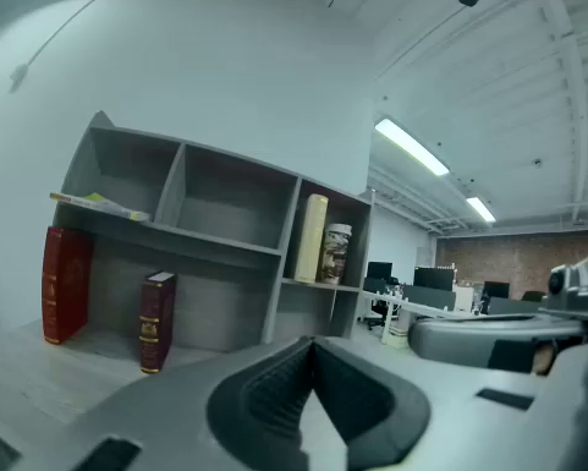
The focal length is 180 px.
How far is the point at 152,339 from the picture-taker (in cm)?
31.7

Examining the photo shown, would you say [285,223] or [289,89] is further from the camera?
[289,89]

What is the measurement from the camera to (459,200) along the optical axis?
9.989 feet

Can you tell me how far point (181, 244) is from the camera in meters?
0.483

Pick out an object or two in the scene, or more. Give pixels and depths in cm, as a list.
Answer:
- dark red book (155, 322): 32.7 cm

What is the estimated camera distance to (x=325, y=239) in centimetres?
59.2

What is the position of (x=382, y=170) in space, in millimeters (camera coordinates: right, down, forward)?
(1489, -1141, 2882)

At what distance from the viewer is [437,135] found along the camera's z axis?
1.850 meters

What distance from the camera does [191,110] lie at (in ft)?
1.746

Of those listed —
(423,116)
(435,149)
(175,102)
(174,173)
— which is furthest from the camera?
(435,149)

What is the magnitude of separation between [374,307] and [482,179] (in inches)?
124.02

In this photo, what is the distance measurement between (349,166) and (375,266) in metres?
2.934

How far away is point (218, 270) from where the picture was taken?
524 mm

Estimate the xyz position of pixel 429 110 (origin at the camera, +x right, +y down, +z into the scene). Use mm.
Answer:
(1483, -1456, 1553)

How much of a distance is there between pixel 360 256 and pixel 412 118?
2249mm

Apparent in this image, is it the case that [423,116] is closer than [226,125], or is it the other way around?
[226,125]

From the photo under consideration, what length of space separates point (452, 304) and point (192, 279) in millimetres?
2701

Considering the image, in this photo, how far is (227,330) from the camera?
20.21 inches
